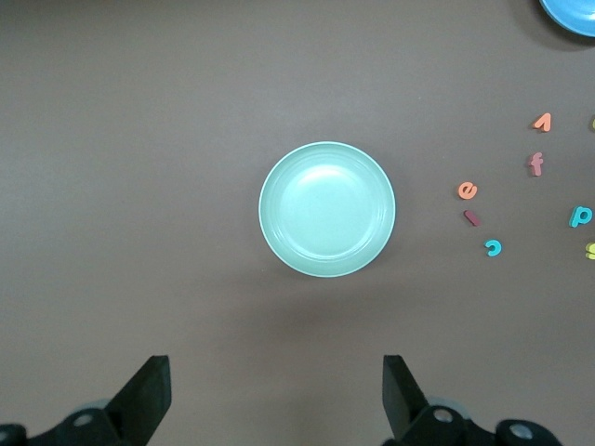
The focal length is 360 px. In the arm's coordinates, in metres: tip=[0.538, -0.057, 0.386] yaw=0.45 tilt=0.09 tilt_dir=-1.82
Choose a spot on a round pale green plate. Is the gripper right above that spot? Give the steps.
Round pale green plate: pixel (327, 206)
Where the gripper would land: (309, 227)
Error right in the image ~ 0.027 m
Error up in the image ~ 0.031 m
Image right, in the arm's axes = (cos(yaw), sin(yaw)) = (cos(0.45), sin(0.45)) = (0.900, 0.435)
Image up, in the arm's axes = (-sin(yaw), cos(yaw)) = (-0.435, 0.900)
Move = error right * image right + error up * image up = 0.027 * (0.900, 0.435) + 0.031 * (-0.435, 0.900) = (0.011, 0.040) m
New position = tip + move = (0.538, -0.057) + (0.011, 0.040) = (0.549, -0.017) m
Distance to move = sqrt(0.011**2 + 0.040**2) = 0.041 m
Lined up (within 0.02 m)? 0.041 >= 0.02, so no
